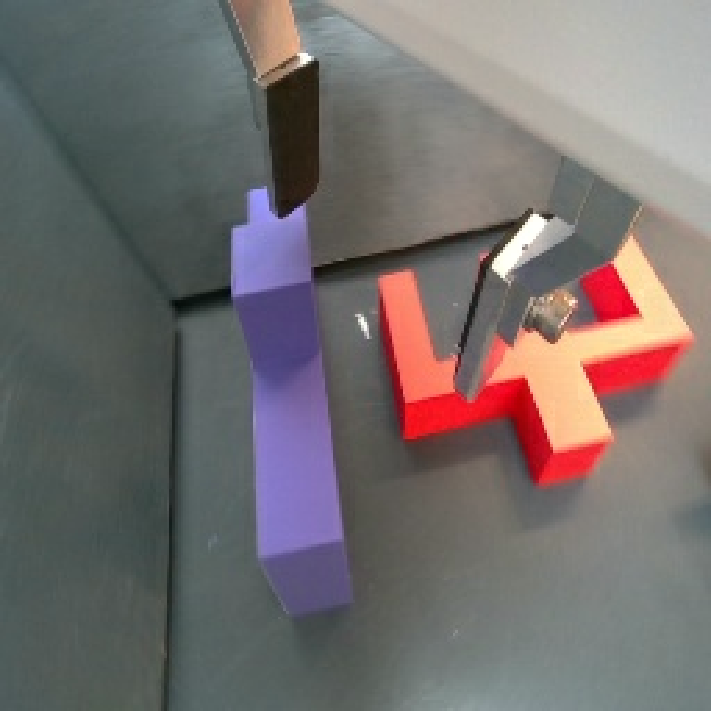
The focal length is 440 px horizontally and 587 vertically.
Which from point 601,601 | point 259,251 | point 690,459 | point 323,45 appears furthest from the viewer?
point 323,45

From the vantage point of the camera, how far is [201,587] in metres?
0.214

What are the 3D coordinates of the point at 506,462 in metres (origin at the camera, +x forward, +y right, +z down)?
(0.234, 0.086, 0.042)

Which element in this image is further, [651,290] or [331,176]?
[331,176]

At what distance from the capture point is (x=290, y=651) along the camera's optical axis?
7.83 inches

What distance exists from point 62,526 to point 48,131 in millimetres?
194

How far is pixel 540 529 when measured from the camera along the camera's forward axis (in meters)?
0.217

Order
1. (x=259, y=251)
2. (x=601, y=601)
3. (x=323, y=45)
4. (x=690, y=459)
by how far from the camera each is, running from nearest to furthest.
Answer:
(x=259, y=251)
(x=601, y=601)
(x=690, y=459)
(x=323, y=45)

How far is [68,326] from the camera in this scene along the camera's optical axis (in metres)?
0.225

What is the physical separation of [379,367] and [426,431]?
4.4 centimetres

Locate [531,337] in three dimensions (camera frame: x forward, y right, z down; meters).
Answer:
(0.232, 0.099, -0.008)

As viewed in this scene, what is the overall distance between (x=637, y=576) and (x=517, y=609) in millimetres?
59

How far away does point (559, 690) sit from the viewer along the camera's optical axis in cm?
18.5

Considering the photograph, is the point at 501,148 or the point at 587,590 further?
the point at 501,148

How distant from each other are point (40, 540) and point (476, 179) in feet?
0.943

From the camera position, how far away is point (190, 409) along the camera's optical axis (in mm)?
262

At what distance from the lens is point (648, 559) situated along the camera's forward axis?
0.680 ft

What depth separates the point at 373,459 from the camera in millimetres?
240

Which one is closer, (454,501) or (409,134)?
(454,501)

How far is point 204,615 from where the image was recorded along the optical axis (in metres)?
0.208

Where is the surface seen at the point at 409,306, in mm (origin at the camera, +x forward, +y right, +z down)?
(246, 35, -22)

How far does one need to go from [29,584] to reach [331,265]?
0.215 metres

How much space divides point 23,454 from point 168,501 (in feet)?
0.217
